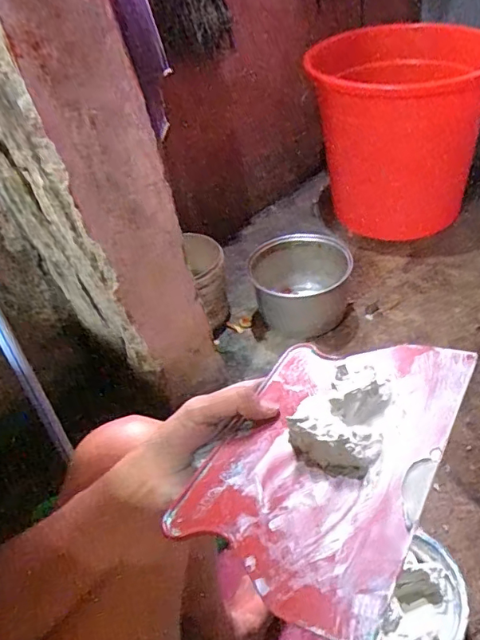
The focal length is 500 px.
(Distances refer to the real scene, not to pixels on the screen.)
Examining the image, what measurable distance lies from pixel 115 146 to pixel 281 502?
1.788 ft

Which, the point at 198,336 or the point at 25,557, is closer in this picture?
the point at 25,557

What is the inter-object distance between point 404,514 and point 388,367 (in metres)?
0.12

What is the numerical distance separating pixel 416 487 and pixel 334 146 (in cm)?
126.7

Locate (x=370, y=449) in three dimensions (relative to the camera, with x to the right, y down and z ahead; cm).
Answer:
(7.8, 7.8, 28.0)

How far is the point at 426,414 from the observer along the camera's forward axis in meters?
0.30

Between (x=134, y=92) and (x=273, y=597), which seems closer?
(x=273, y=597)

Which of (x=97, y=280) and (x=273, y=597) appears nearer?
(x=273, y=597)

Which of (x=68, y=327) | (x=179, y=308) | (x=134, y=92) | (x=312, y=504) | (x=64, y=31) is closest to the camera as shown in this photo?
(x=312, y=504)

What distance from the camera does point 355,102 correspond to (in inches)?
46.85

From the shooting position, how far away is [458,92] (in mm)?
1205

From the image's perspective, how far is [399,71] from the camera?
115.3 cm

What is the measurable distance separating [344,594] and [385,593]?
20mm

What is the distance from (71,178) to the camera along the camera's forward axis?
0.66 m

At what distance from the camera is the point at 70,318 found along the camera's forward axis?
99.3cm

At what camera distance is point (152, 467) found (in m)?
0.36

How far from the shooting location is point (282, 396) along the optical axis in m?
0.36

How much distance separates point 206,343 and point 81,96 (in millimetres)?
461

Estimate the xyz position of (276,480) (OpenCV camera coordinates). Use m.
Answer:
(0.023, 0.099, 0.294)

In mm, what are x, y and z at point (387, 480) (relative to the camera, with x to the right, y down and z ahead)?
(85, 92, 266)

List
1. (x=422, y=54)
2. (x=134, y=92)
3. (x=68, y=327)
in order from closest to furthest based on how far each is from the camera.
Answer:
(x=134, y=92)
(x=68, y=327)
(x=422, y=54)

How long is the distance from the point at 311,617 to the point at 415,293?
1107 mm

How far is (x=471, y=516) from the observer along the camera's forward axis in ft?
2.50
